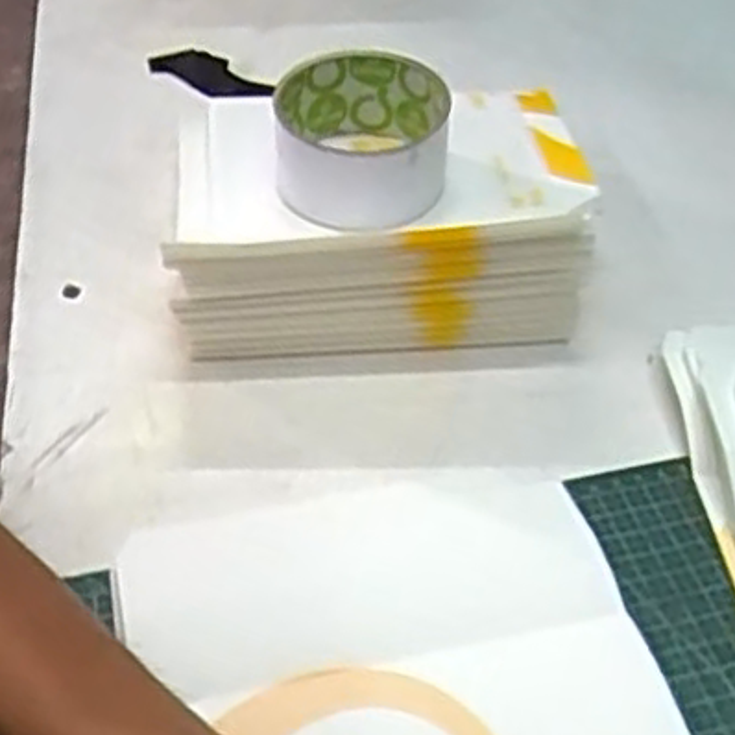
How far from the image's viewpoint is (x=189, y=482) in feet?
1.463

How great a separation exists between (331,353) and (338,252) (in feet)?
0.199

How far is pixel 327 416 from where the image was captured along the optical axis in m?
0.476

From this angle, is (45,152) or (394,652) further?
(45,152)

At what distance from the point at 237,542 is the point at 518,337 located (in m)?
0.168

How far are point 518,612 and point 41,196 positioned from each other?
34.7 cm

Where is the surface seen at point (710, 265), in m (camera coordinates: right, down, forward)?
(0.171, -0.051, 0.556)

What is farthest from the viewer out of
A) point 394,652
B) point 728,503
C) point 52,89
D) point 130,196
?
point 52,89

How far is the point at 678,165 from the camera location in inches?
25.18

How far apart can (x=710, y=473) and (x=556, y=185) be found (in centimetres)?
16.1

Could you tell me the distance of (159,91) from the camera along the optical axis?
2.174 ft

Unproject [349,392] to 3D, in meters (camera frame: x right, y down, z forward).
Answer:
(-0.008, 0.011, 0.490)

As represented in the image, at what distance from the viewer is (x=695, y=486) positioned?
457mm

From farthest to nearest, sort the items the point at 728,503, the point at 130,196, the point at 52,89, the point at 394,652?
the point at 52,89, the point at 130,196, the point at 728,503, the point at 394,652

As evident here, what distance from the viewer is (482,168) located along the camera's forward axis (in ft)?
1.822

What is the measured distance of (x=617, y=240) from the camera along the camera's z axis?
588 millimetres

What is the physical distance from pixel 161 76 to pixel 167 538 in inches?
14.50

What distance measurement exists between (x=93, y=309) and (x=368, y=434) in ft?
0.497

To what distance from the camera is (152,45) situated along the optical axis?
0.715 m

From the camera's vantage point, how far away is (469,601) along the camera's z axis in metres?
0.405

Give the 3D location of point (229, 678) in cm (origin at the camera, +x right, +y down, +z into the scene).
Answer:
(-4.7, 10.5, 37.9)

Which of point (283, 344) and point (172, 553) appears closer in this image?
point (172, 553)

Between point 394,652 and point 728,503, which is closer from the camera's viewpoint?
point 394,652
